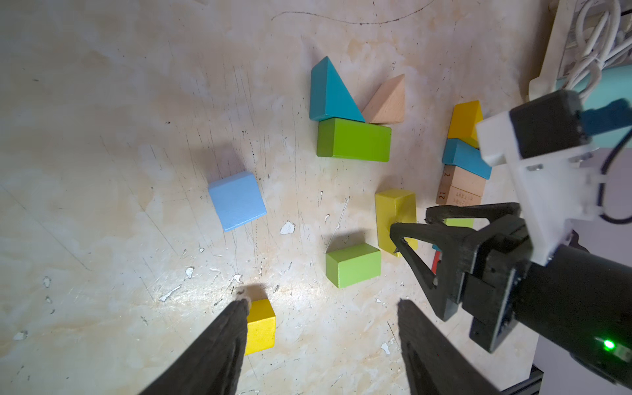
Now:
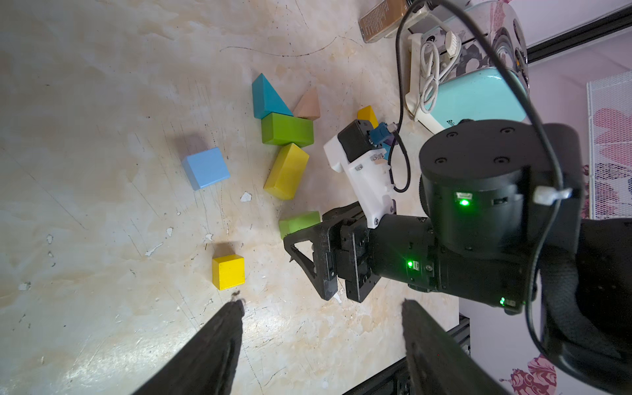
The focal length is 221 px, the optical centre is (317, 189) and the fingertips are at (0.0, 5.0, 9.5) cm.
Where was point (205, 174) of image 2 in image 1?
[233, 211]
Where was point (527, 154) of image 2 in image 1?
out of view
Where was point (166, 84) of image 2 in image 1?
[193, 73]
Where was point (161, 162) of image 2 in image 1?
[183, 184]
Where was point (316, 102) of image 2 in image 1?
[400, 98]
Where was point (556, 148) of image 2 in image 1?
out of view
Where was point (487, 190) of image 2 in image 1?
out of view
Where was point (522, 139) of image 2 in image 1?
out of view
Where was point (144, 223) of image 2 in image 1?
[159, 261]
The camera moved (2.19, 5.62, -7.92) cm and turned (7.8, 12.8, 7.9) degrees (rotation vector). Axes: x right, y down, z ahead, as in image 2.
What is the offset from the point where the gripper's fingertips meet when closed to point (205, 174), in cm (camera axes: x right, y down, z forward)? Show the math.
Same point in image 1: (233, 211)
Lens distortion: small
With the camera's turn undone = (233, 211) rotated by (-7.8, -12.8, -7.9) degrees = (174, 264)
Shift in y = 264 - 174 = 90 px
Pixels from centre = 264 - 189 = 75 px
Depth = (focal length * move down - pixels from centre * move ahead) / shift = (221 * 5.62 - 75 * (-7.92)) / 90 = (1242.02 - (-594)) / 90 = 1836.02 / 90 = 20.4 cm
Right of the camera = (x - centre x) * depth / focal length = (205 - 317) * 20.4 / 221 = -10.3 cm
Down from the camera = (y - centre y) * depth / focal length = (174 - 189) * 20.4 / 221 = -1.4 cm
From the fingertips = (right, down, depth) - fingertips = (-10.3, -1.4, 20.4) - (0.0, 5.0, 9.5) = (-10.3, -6.4, 10.9) cm
Is that point where the fingertips would close? no
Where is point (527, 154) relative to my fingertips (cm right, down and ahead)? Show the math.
Same point in image 1: out of view, so can't triangulate
Depth by eye: about 11.3 cm
Right of the camera = (x - centre x) * depth / focal length = (527 - 317) * 11.3 / 221 = 10.7 cm
Down from the camera = (y - centre y) * depth / focal length = (154 - 189) * 11.3 / 221 = -1.8 cm
From the fingertips = (right, down, depth) - fingertips = (10.7, -1.8, 11.3) - (0.0, 5.0, 9.5) = (10.7, -6.8, 1.8) cm
Is that point where the fingertips would close? no
